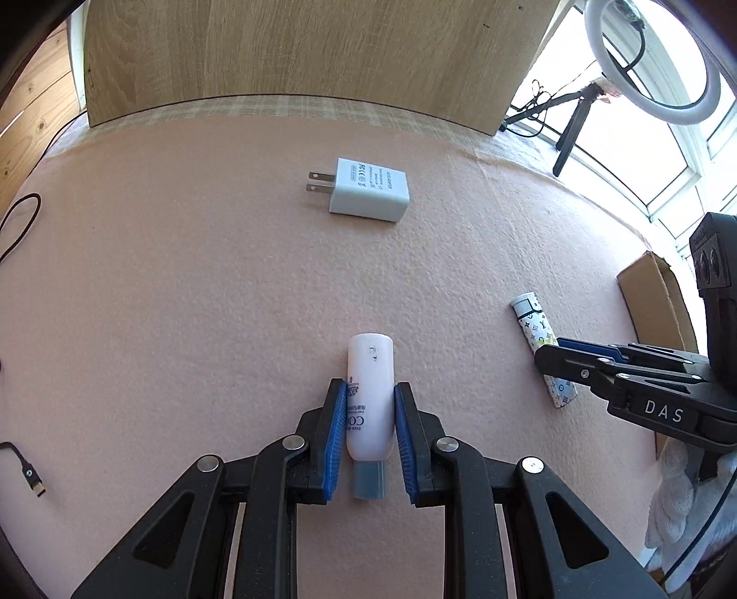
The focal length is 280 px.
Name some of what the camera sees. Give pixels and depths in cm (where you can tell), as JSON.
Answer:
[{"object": "pale pink tube", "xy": [371, 396], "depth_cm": 11.0}, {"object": "wooden board", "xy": [300, 55]}, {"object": "pink blanket", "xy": [184, 276], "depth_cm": 12.9}, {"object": "lighter", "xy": [536, 320], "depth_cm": 16.8}, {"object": "cardboard box", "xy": [653, 300]}, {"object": "tripod", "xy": [576, 127], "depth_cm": 28.4}]

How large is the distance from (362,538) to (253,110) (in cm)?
34.4

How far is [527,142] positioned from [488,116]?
0.132m

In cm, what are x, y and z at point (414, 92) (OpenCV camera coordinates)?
(5.3, -26.4, 25.9)

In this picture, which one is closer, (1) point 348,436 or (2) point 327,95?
(1) point 348,436

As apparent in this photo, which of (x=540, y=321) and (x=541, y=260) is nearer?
(x=540, y=321)

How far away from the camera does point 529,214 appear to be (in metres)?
0.245

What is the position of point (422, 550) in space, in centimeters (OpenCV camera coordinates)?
(2.6, 11.8, 10.3)

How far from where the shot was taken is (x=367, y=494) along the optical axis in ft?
0.336

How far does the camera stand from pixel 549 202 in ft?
0.909

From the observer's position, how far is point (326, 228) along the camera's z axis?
166mm

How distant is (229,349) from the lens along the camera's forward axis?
122 millimetres

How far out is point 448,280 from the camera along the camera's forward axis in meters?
0.174

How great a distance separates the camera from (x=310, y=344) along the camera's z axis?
0.440 ft

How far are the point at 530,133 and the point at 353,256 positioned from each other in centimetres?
51.2

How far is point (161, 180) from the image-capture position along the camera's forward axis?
14.9 centimetres

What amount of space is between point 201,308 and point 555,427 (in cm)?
22.7
